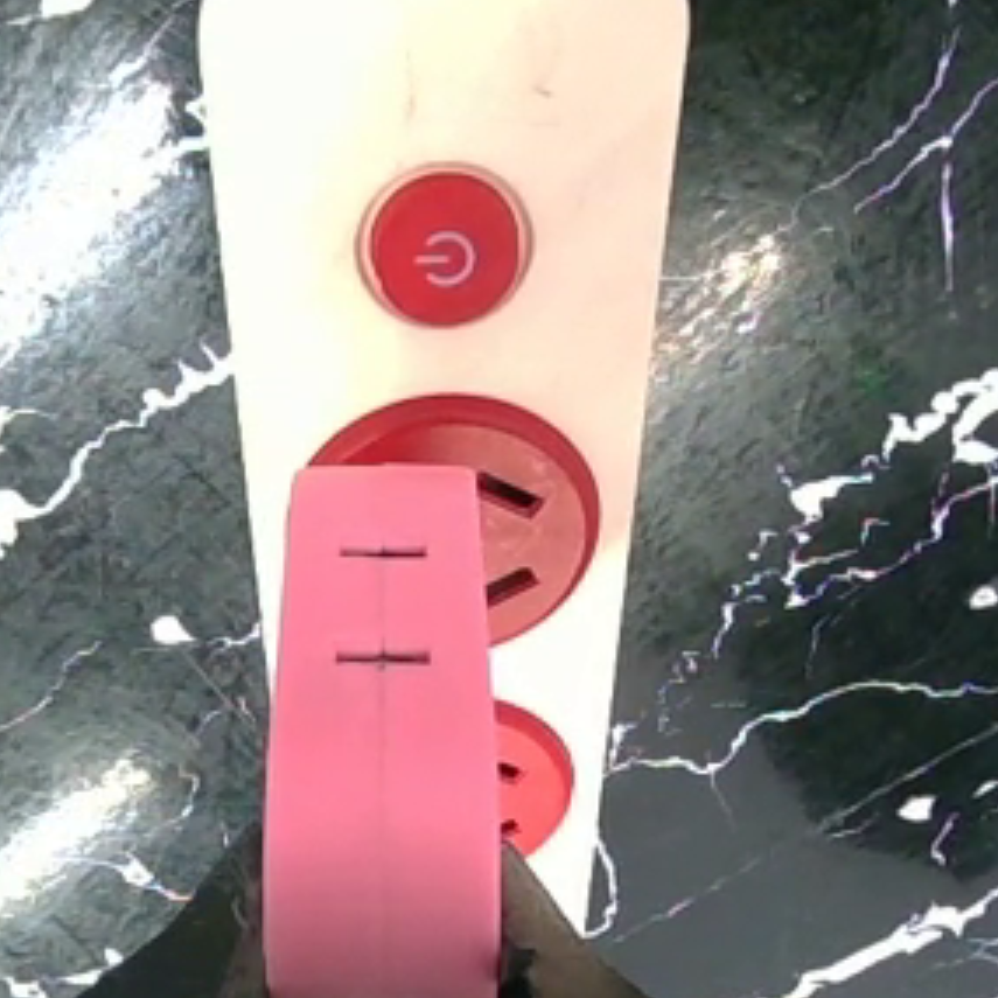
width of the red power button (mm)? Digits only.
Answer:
17
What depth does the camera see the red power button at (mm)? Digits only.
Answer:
136
